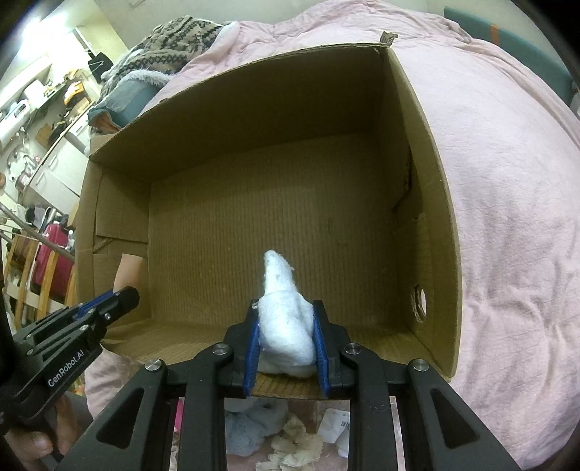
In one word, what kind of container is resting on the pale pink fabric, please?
Box
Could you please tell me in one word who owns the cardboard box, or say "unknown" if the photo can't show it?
Unknown
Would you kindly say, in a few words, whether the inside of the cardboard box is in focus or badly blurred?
It's in focus
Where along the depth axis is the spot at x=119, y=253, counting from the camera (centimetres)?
19.9 cm
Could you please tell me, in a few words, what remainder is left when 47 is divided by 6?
A remainder of 5
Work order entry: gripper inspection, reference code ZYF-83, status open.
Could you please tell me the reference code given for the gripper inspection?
The reference code for the gripper inspection is ZYF-83.
